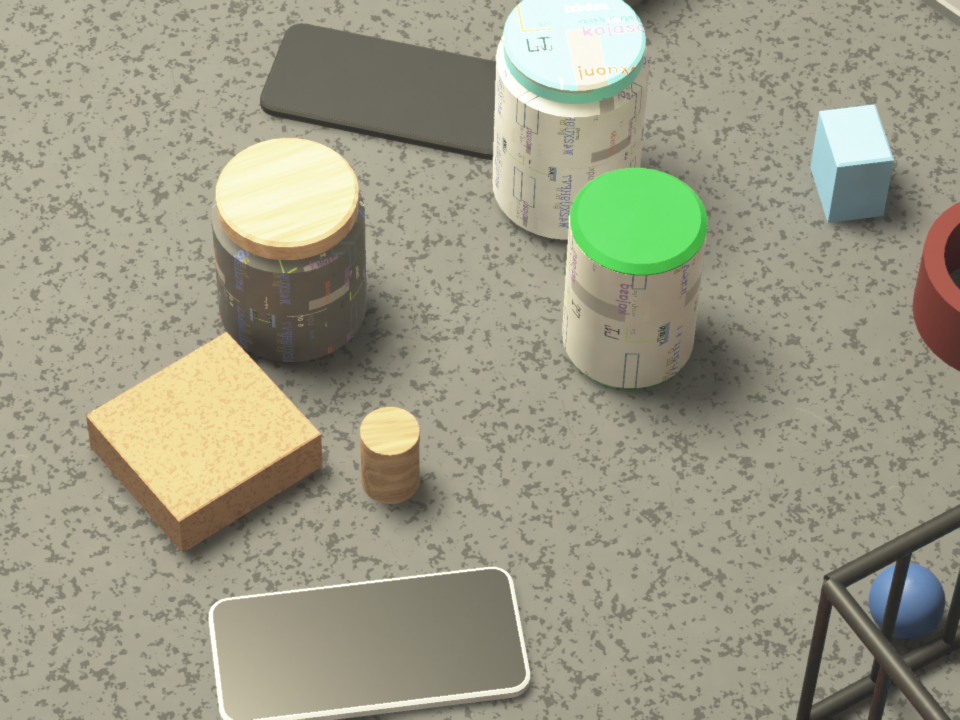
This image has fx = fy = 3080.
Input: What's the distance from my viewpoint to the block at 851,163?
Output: 5.7 feet.
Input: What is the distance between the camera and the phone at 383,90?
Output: 6.0 feet.
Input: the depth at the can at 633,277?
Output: 5.3 feet.
